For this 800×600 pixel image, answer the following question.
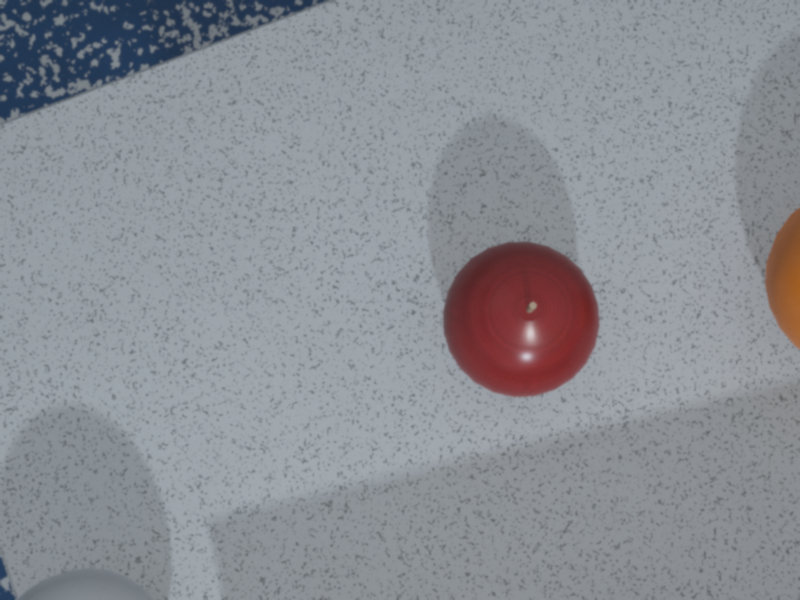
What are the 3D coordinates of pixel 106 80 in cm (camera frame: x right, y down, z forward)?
(-36.9, -27.6, 124.9)

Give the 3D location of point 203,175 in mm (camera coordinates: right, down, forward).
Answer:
(-85, -54, 431)

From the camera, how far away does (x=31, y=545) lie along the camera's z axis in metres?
0.408

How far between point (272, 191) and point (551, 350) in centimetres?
14.4

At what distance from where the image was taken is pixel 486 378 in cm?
37.8

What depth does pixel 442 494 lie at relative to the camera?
411 millimetres

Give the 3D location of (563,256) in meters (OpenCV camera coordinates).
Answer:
(0.063, -0.017, 0.382)

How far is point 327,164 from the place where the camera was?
1.416 ft

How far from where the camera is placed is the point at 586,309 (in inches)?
14.68

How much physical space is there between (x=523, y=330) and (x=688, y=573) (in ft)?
0.429

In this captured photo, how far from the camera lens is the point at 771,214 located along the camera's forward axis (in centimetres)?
42.8

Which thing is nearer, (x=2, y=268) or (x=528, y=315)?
(x=528, y=315)

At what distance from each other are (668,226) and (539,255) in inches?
3.24

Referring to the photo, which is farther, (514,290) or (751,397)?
(751,397)

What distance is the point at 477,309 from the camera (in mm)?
370

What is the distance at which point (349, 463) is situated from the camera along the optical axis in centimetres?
41.3

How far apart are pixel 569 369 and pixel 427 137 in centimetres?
12.5

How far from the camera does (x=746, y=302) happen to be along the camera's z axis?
0.422 m

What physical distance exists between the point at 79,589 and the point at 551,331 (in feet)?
0.638

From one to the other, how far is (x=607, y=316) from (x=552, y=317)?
65 mm
